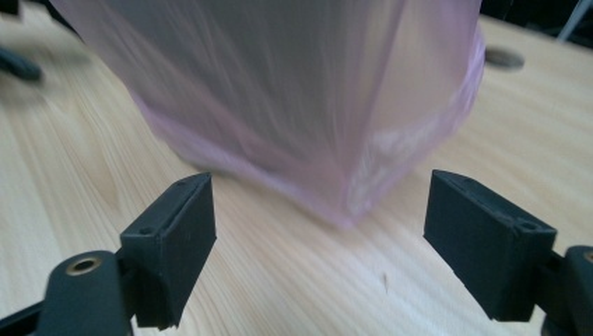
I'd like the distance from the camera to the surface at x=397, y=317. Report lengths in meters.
0.165 m
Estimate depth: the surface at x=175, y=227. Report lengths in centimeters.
7.0 cm
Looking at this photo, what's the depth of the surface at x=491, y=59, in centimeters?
33.8 cm
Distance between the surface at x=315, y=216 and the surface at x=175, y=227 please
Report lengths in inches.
5.7 in
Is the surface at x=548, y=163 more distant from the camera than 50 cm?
no
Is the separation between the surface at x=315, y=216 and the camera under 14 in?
yes
